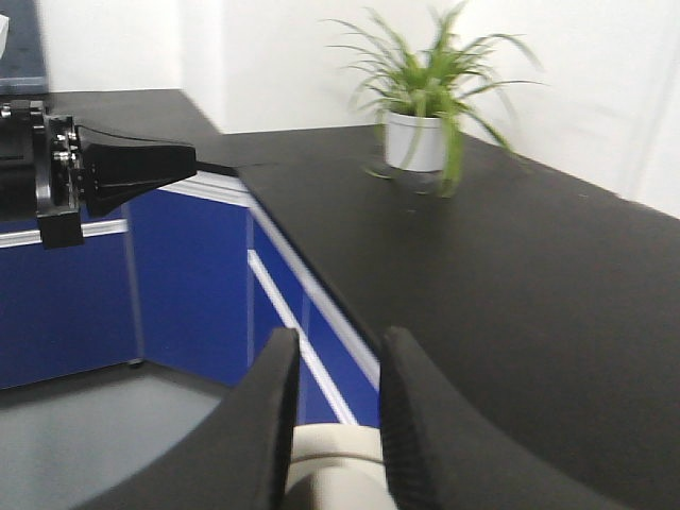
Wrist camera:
**Question:** Please report the distance between the lens and pixel (634, 240). [mm]
**Answer:** about 931 mm

**Question:** Can you estimate how far pixel (342, 153) is from pixel (271, 375), in mm?
**Answer:** about 1254 mm

**Question:** From this vantage point, how far off is pixel (473, 209), in mm?
**Answer:** about 1025 mm

**Question:** Pixel (342, 153): how much farther than pixel (674, 285), in mm?
**Answer:** about 531 mm

**Question:** How far is pixel (432, 23) from where the picture was taken, in mm?
**Answer:** about 1539 mm

**Question:** does the camera sit more than 1000 mm from pixel (70, 44)
**Answer:** yes

**Question:** Distance of pixel (271, 375) from the lens, in mm?
**Answer:** about 93 mm

